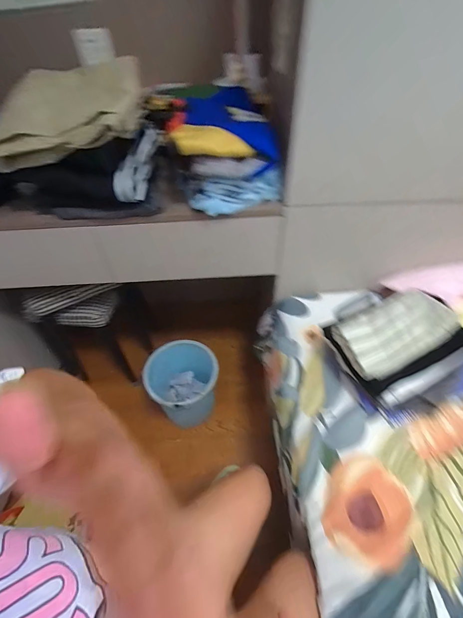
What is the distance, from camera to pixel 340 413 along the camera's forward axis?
60.9 cm

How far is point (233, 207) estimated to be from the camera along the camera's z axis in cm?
66.7

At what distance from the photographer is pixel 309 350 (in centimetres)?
72.2

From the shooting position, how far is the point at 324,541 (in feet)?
1.644

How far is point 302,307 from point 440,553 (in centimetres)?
53.5

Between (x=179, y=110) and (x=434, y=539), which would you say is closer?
(x=434, y=539)

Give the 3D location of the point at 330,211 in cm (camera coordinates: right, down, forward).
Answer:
(23.6, -23.2, 70.6)

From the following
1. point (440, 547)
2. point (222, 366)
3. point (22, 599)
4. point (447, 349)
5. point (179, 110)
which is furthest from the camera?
point (222, 366)

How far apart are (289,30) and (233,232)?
1.318 feet

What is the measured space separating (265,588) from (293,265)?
0.690 metres

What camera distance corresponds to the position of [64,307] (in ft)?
3.123

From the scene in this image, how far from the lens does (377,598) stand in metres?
0.434

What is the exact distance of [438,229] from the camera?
0.755 meters

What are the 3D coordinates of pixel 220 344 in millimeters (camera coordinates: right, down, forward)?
(-51, 169, 1405)

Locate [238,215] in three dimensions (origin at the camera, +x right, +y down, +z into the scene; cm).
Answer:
(1.7, -21.6, 68.4)

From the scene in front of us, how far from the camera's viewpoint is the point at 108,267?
2.592ft

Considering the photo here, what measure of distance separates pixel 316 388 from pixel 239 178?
1.588 ft

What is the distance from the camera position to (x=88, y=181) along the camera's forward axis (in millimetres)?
618

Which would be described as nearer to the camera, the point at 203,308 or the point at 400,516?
the point at 400,516

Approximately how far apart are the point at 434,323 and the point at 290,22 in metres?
0.649

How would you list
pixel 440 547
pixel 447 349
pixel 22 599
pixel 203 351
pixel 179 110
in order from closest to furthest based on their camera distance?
pixel 22 599 < pixel 440 547 < pixel 447 349 < pixel 179 110 < pixel 203 351

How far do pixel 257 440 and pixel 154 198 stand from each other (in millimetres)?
863

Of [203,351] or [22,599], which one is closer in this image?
[22,599]
